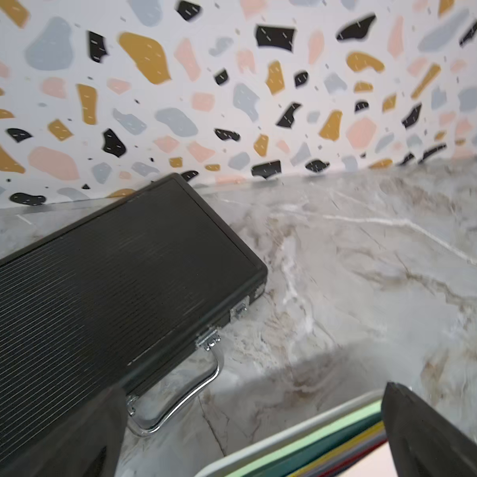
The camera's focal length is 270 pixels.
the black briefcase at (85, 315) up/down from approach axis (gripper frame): 9 centimeters down
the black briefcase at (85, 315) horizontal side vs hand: left
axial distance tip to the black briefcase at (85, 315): 15 centimeters
